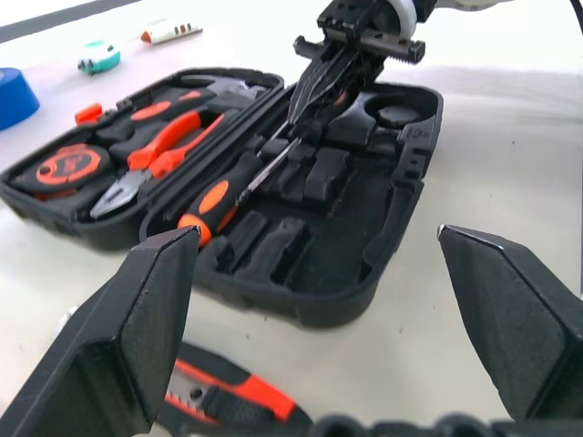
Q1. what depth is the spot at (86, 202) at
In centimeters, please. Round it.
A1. 24cm.

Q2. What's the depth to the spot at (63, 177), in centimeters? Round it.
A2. 26cm.

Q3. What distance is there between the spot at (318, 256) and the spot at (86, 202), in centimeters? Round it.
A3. 16cm.

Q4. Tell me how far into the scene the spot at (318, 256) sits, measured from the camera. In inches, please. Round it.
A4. 8in.

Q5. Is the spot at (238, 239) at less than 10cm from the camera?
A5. No.

